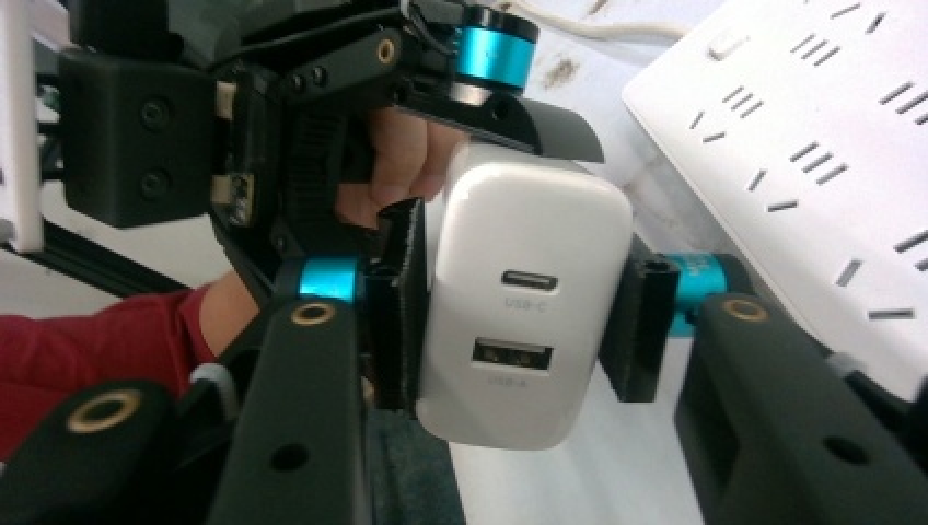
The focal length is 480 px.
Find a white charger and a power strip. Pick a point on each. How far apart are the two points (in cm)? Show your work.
White charger: at (537, 226), depth ≈ 8.5 cm
Power strip: at (778, 103), depth ≈ 15.7 cm
Gap across the image ≈ 10.2 cm
Depth gap = 15.7 − 8.5 = 7.2 cm
Total distance = √(gap across the image² + depth gap²) = √(10.2² + 7.2²) = 12.5 cm
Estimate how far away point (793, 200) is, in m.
0.14
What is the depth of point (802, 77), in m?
0.15
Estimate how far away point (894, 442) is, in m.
0.05
